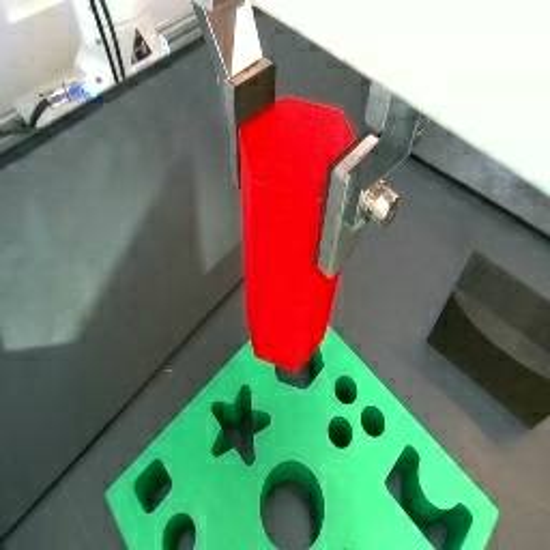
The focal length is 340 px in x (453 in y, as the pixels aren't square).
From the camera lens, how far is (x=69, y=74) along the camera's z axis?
0.765 metres

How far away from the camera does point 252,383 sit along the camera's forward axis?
323mm

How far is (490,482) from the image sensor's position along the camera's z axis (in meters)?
0.324

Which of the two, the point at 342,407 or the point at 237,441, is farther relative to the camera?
the point at 237,441

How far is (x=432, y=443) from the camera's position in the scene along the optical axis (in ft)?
0.963

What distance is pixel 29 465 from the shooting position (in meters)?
0.312

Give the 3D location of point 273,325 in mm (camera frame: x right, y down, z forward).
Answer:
(3, 18, 169)

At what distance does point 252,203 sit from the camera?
12.6cm

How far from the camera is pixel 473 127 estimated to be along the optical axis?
6.8 cm

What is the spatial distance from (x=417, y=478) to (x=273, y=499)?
129mm

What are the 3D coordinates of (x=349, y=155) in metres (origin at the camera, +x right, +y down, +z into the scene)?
(0.025, -0.029, 0.105)

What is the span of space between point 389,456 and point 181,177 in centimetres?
30.8

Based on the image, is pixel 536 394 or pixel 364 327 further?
pixel 364 327

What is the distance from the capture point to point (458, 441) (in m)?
0.343

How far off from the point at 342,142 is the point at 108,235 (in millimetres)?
294

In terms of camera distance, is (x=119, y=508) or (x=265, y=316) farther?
(x=119, y=508)

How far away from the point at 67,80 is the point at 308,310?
0.762 meters

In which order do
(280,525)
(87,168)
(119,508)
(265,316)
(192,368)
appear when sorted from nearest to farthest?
1. (265,316)
2. (119,508)
3. (280,525)
4. (87,168)
5. (192,368)

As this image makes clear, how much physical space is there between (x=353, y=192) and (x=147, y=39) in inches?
20.60

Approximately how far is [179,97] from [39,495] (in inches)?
13.42

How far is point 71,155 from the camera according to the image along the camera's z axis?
1.089 feet

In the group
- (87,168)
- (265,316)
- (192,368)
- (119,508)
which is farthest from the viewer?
(192,368)

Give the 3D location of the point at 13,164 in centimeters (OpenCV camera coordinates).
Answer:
(-23.4, -7.8, 30.6)
